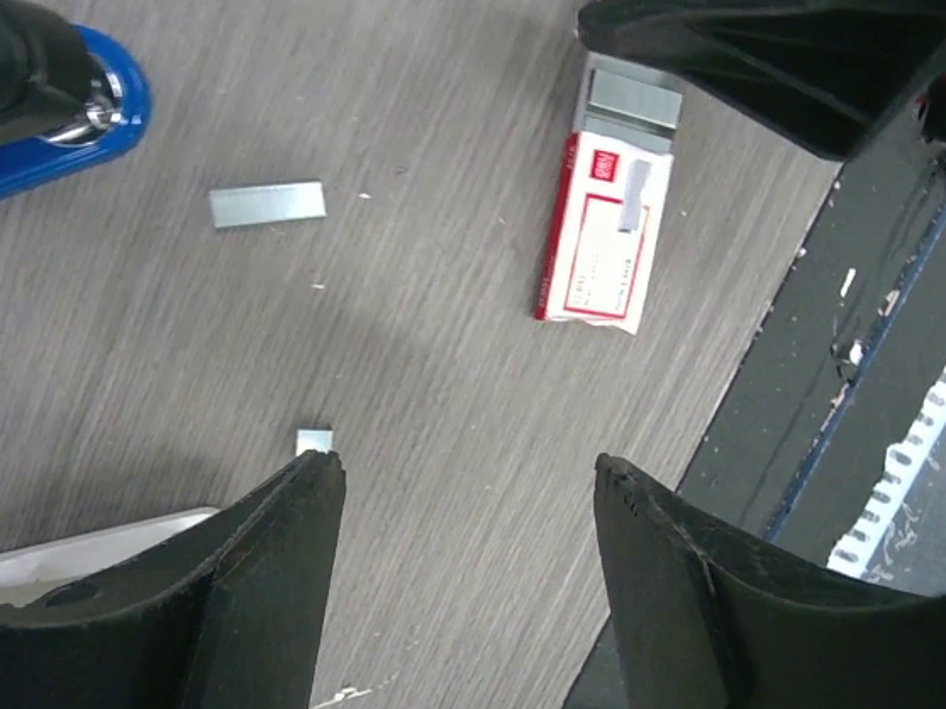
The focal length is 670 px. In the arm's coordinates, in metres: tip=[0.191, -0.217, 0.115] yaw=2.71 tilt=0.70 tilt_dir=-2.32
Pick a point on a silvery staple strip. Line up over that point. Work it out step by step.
Silvery staple strip: pixel (268, 204)
Going straight down, the gripper lands at: (396, 376)
Error right in the image ≈ -0.041 m
Error up in the image ≈ 0.060 m
Image right, in the arm's axes = (cos(yaw), sin(yaw)) = (cos(2.71), sin(2.71)) = (-0.908, 0.418)
Image up, in the arm's axes = (-sin(yaw), cos(yaw)) = (-0.418, -0.908)
Move = error right × image right + error up × image up = -0.041 × (-0.908, 0.418) + 0.060 × (-0.418, -0.908) = (0.012, -0.072) m
New position = tip + move = (0.191, -0.217) + (0.012, -0.072) = (0.203, -0.289) m
Length of the move = √(0.012² + (-0.072)²) = 0.073 m
Lined up before the move (within 0.02 m)? 0.073 ≥ 0.02, so no
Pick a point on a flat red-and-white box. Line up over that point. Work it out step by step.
Flat red-and-white box: pixel (606, 229)
Going straight down, the gripper lands at: (396, 376)
Error right in the image ≈ 0.076 m
Error up in the image ≈ 0.053 m
Image right, in the arm's axes = (cos(yaw), sin(yaw)) = (cos(2.71), sin(2.71)) = (-0.908, 0.418)
Image up, in the arm's axes = (-sin(yaw), cos(yaw)) = (-0.418, -0.908)
Move = error right × image right + error up × image up = 0.076 × (-0.908, 0.418) + 0.053 × (-0.418, -0.908) = (-0.091, -0.016) m
New position = tip + move = (0.191, -0.217) + (-0.091, -0.016) = (0.100, -0.233) m
Length of the move = √((-0.091)² + (-0.016)²) = 0.092 m
Lined up before the move (within 0.02 m)? 0.092 ≥ 0.02, so no
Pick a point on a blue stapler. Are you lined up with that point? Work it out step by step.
Blue stapler: pixel (38, 94)
Going straight down, the gripper lands at: (396, 376)
Error right in the image ≈ -0.086 m
Error up in the image ≈ 0.081 m
Image right, in the arm's axes = (cos(yaw), sin(yaw)) = (cos(2.71), sin(2.71)) = (-0.908, 0.418)
Image up, in the arm's axes = (-sin(yaw), cos(yaw)) = (-0.418, -0.908)
Move = error right × image right + error up × image up = -0.086 × (-0.908, 0.418) + 0.081 × (-0.418, -0.908) = (0.044, -0.109) m
New position = tip + move = (0.191, -0.217) + (0.044, -0.109) = (0.235, -0.326) m
Length of the move = √(0.044² + (-0.109)²) = 0.118 m
Lined up (within 0.02 m)? 0.118 ≥ 0.02, so no
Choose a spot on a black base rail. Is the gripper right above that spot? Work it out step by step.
Black base rail: pixel (885, 314)
Going straight down, the gripper lands at: (396, 376)
Error right in the image ≈ 0.225 m
Error up in the image ≈ 0.016 m
Image right, in the arm's axes = (cos(yaw), sin(yaw)) = (cos(2.71), sin(2.71)) = (-0.908, 0.418)
Image up, in the arm's axes = (-sin(yaw), cos(yaw)) = (-0.418, -0.908)
Move = error right × image right + error up × image up = 0.225 × (-0.908, 0.418) + 0.016 × (-0.418, -0.908) = (-0.211, 0.080) m
New position = tip + move = (0.191, -0.217) + (-0.211, 0.080) = (-0.020, -0.137) m
Length of the move = √((-0.211)² + 0.080²) = 0.226 m
Lined up (within 0.02 m)? 0.226 ≥ 0.02, so no
